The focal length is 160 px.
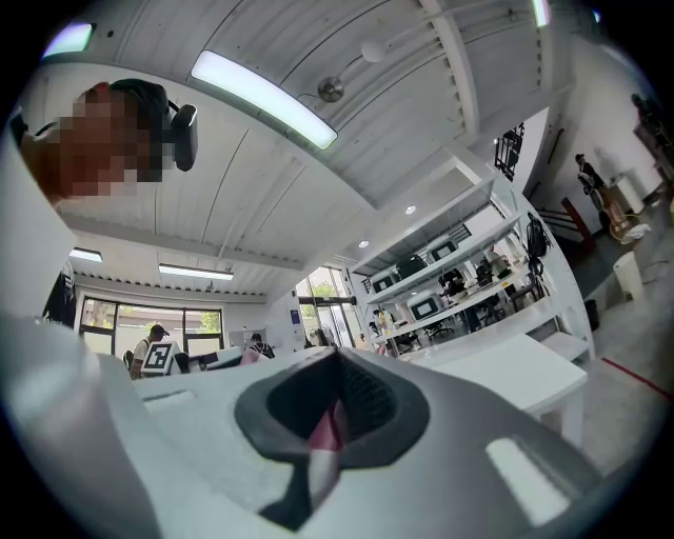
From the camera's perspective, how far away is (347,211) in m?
2.561

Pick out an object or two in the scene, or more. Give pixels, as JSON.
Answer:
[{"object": "tablecloth", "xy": [325, 430]}]

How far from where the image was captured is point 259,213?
2.067m

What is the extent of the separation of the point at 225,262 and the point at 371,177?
2.961m

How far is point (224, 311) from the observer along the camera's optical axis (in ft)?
12.120

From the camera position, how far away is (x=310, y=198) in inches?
83.56

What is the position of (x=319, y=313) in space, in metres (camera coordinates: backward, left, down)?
(-6.009, 0.660, 1.647)

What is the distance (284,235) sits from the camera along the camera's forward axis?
2.651m

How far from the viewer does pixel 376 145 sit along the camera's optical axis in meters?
1.640

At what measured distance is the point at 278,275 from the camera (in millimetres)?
3856

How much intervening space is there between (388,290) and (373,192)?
1606mm

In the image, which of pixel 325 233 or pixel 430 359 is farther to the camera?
pixel 325 233

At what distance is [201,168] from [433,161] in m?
2.979

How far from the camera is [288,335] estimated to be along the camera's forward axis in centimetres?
467.9

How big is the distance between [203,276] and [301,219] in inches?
75.22

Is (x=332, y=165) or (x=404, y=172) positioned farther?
(x=404, y=172)

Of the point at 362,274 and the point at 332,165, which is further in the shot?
the point at 362,274

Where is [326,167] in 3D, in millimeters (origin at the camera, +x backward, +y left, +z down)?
(-1576, 107, -1128)
